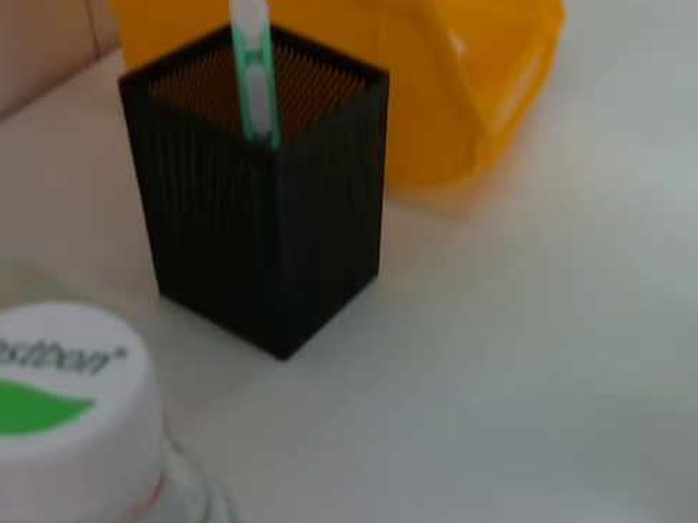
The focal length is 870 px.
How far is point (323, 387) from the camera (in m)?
0.357
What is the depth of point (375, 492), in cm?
32.2
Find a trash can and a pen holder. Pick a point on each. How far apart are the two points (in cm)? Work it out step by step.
Trash can: pixel (374, 46), depth: about 40.0 cm
Pen holder: pixel (265, 203), depth: about 30.9 cm
Difference in the image plane: about 8.8 cm
Depth difference = 40.0 - 30.9 = 9.1 cm
Total distance = sqrt(difference in the image plane^2 + depth difference^2) = sqrt(8.8^2 + 9.1^2) = 12.7 cm
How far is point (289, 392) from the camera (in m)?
0.353
